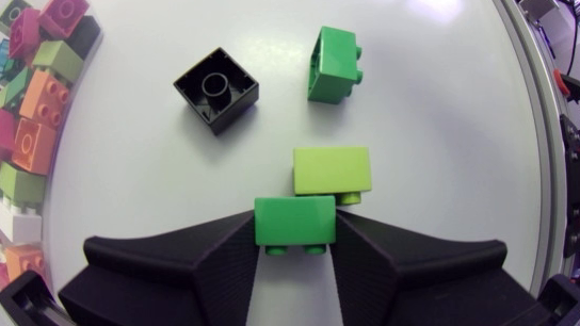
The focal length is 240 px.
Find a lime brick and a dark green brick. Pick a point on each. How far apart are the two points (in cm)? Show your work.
Lime brick: pixel (332, 168), depth ≈ 9.4 cm
Dark green brick: pixel (295, 221), depth ≈ 8.9 cm
Difference in the image plane ≈ 2.4 cm
Depth difference = 9.4 - 8.9 = 0.5 cm
Distance = √(difference in the image plane² + depth difference²) = √(2.4² + 0.5²) = 2.5 cm
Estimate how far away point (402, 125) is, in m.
0.144
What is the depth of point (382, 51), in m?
0.156
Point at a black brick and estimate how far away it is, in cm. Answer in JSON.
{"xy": [215, 88], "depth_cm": 11.9}
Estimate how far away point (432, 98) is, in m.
0.153
